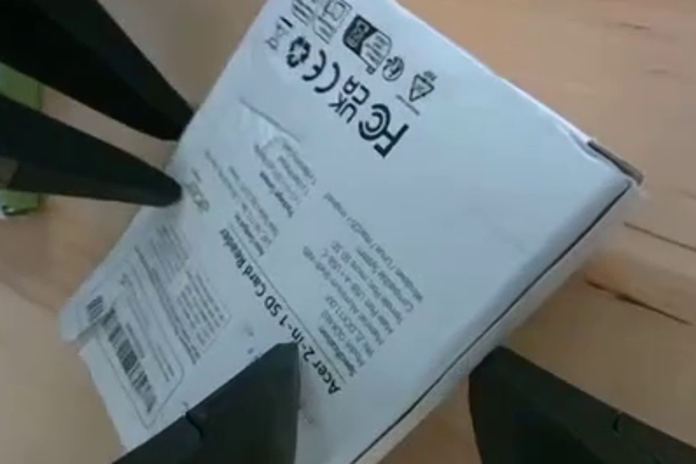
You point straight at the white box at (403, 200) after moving 0.1 inches to the right and 1.2 inches up.
